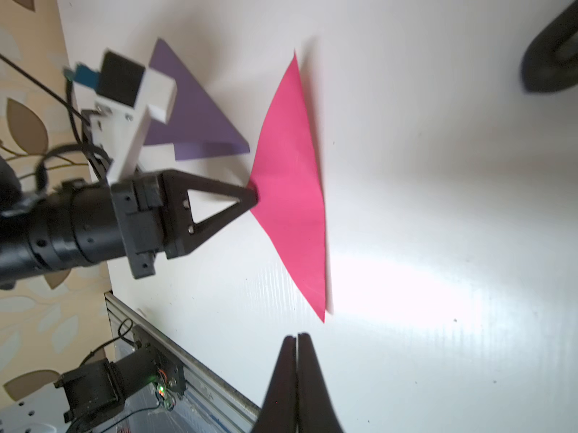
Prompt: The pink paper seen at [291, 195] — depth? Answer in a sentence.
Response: The distance from the camera to the pink paper seen at [291, 195] is 0.208 metres.

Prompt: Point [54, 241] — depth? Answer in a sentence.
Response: The distance from the camera to point [54, 241] is 0.186 metres.

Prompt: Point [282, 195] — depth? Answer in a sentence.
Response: The distance from the camera to point [282, 195] is 0.214 metres.

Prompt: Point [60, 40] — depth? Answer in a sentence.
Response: The distance from the camera to point [60, 40] is 0.593 metres.

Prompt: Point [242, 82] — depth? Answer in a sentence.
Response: The distance from the camera to point [242, 82] is 0.219 metres.

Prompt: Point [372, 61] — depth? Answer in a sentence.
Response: The distance from the camera to point [372, 61] is 0.151 metres.

